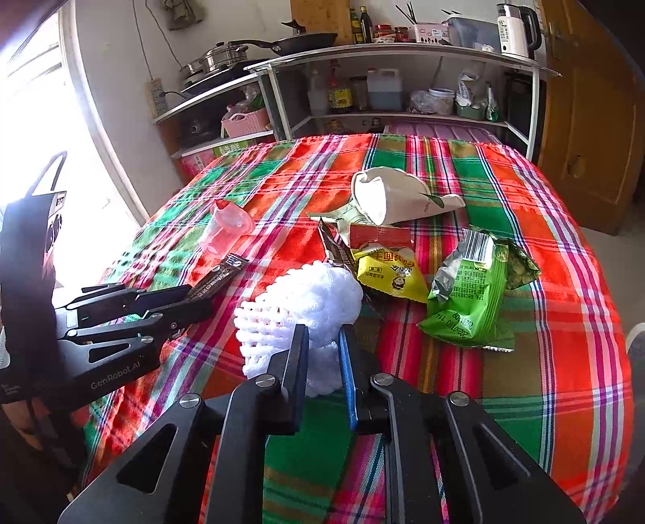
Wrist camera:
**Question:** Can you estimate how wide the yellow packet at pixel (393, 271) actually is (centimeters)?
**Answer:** Close to 4.2 centimeters.

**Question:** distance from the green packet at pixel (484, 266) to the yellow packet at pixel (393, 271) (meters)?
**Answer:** Around 0.054 meters.

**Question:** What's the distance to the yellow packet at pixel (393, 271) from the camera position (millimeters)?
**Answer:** 142 millimeters or so.

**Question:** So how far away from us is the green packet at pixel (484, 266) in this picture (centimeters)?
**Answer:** Close to 10.6 centimeters.

